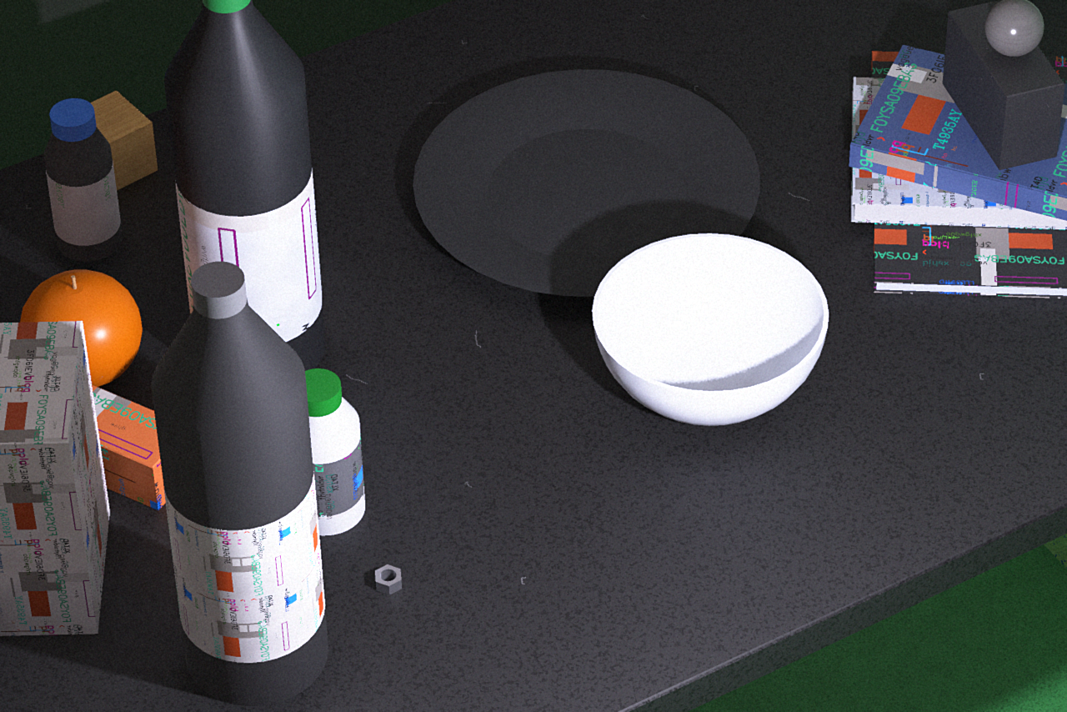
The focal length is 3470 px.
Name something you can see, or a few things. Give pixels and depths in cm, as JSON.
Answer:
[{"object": "ball", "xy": [1014, 27], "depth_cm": 233.9}, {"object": "box", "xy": [1002, 92], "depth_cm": 234.3}]

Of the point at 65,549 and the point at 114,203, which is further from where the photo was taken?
the point at 114,203

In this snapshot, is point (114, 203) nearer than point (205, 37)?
No

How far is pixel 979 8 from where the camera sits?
2.41 m

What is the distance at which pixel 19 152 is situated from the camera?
112.03 inches

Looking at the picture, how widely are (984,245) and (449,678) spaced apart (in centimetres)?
52.3

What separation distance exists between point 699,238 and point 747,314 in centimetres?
6.2

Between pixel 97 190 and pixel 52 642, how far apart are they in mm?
360

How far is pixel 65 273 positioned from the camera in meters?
2.29

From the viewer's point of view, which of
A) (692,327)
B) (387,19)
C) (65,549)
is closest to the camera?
(65,549)

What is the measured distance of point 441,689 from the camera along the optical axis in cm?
211.5

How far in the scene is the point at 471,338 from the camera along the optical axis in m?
2.34

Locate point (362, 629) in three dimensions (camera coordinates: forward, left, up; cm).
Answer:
(215.1, 10.6, -17.0)

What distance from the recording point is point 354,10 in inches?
115.95

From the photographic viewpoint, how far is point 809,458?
2.25m

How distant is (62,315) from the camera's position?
2.26 meters

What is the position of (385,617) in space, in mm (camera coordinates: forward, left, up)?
(2158, 92, -162)

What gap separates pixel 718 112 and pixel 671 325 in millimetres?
220
